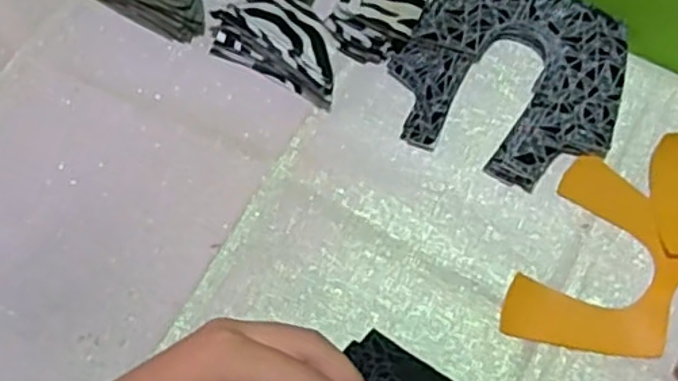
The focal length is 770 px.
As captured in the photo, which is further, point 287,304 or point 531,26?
point 531,26

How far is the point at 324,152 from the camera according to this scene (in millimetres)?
679

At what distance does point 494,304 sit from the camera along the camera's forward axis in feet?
2.029

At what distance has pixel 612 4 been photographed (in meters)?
0.713

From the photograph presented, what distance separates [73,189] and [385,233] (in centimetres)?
27.6

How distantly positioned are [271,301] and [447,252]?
151mm

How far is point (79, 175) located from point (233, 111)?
5.83 inches

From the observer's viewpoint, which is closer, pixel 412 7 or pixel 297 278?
pixel 297 278

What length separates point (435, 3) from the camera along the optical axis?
71.9cm

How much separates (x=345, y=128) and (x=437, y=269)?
15.3cm

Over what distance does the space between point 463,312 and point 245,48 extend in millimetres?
308

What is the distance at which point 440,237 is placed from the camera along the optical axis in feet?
2.123

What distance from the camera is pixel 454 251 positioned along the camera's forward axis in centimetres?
64.1

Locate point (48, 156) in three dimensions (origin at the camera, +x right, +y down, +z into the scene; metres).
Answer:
(-0.262, -0.030, 0.682)

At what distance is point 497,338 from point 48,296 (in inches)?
14.51

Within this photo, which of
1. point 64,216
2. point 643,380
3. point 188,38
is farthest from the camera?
point 188,38

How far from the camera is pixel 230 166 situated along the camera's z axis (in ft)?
2.204

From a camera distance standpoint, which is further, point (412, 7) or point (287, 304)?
point (412, 7)

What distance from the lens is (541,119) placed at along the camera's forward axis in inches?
25.91

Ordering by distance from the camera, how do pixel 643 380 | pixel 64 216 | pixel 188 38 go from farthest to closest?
pixel 188 38, pixel 64 216, pixel 643 380

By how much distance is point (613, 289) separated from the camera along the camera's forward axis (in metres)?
0.639

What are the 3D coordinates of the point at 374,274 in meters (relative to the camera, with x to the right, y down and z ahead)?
(0.029, 0.069, 0.632)

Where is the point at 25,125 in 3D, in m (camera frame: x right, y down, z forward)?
(-0.289, -0.060, 0.696)
